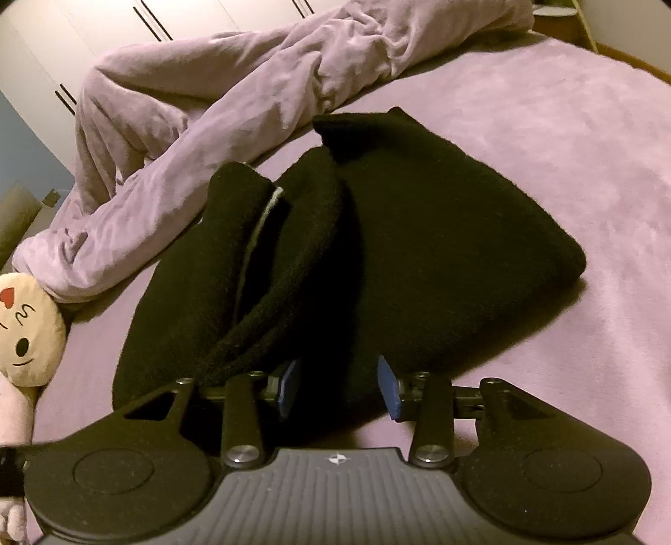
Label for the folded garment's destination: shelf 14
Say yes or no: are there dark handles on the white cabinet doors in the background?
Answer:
Yes, the white cabinet doors have dark handles.
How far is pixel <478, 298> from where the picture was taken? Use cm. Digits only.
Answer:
14.3
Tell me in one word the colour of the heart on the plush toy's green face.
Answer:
Red; the face is cream, not green.
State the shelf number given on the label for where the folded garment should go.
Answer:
The folded garment should go on shelf 14.
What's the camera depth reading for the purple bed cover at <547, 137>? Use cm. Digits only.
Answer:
23.6
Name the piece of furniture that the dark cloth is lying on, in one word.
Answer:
Bed
